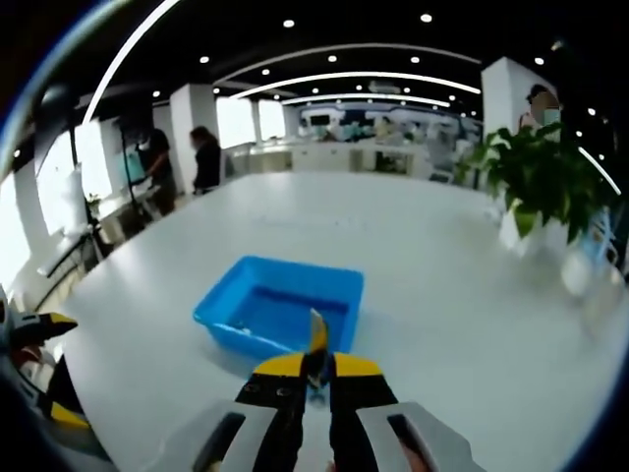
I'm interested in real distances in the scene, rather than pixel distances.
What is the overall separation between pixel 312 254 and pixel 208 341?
0.227m

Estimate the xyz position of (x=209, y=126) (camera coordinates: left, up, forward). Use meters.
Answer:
(1.946, 2.240, 2.915)

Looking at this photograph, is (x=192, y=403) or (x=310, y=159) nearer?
(x=192, y=403)

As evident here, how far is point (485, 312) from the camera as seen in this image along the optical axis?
21.8cm

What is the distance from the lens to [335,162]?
235.2cm

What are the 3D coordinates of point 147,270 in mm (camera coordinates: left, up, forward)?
(381, -48, 352)

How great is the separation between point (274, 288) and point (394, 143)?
13.928ft

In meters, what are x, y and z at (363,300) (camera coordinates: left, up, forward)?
(-0.062, -0.069, 0.271)

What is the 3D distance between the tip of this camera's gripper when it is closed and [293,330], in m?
0.118

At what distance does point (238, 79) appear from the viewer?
114.73 inches

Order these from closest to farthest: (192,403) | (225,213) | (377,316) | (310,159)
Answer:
(192,403)
(377,316)
(225,213)
(310,159)

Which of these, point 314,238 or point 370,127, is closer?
point 314,238

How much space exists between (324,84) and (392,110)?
182.4 centimetres

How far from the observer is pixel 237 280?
26.4cm

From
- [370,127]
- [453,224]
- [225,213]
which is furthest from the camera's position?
[370,127]

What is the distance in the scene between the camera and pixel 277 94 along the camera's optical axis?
4.387m

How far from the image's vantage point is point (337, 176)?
0.873 m

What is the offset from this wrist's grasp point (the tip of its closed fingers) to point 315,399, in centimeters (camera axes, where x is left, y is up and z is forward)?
(0.5, -8.1, 3.4)

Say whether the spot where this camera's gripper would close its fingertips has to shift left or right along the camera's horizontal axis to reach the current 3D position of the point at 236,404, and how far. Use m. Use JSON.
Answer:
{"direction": "left", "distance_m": 0.031}

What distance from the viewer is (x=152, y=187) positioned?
61.41 inches

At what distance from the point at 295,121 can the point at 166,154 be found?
4.277 meters

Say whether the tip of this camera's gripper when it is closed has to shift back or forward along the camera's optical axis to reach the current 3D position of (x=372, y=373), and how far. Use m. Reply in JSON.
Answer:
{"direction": "back", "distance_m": 0.046}

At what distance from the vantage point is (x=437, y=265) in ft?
1.042

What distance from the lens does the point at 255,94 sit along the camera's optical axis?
4125 mm

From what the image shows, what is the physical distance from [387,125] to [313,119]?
184.6 centimetres

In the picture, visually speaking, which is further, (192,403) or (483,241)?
(483,241)

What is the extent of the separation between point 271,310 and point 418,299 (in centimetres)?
20.2
